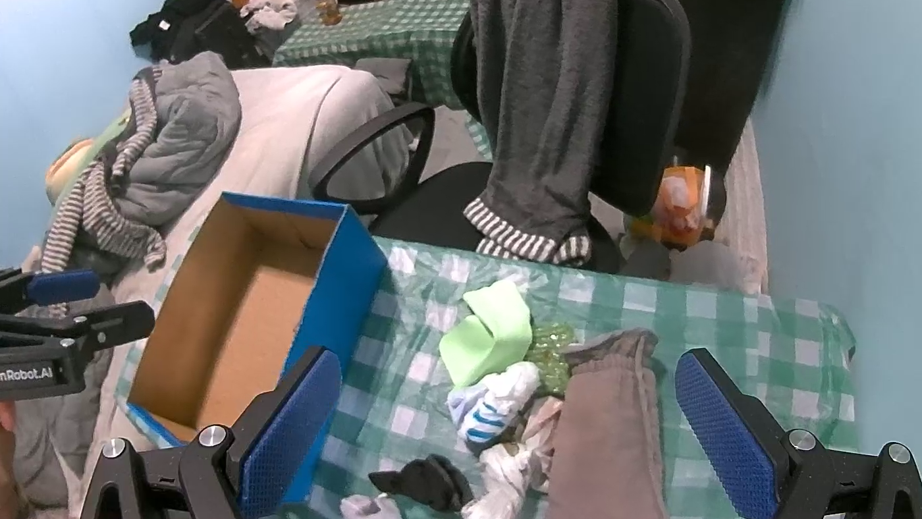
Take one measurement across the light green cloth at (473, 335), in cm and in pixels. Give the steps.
True span ≈ 10.2 cm
Edge pixels: (439, 351), (529, 312)
Apparent span = √((529 − 439)² + (351 − 312)²) = 98 px
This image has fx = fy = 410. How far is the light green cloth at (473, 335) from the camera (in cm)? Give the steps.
Depth = focal length × true span ÷ apparent span = 410 × 10.2 ÷ 98 = 42.7 cm
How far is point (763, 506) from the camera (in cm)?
5.6
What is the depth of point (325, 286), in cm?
35.5
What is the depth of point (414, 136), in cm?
162.4
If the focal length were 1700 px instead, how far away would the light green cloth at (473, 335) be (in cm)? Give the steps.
Depth = focal length × true span ÷ apparent span = 1700 × 10.2 ÷ 98 = 176.9 cm
